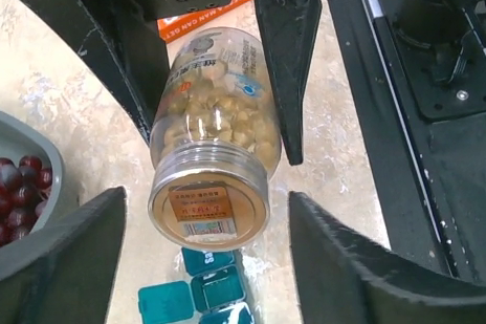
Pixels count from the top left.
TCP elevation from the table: 0.201 metres
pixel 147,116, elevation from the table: 0.204 metres
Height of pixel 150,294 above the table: 0.040 metres
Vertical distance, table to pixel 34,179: 0.042 metres
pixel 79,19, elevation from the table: 0.247 metres
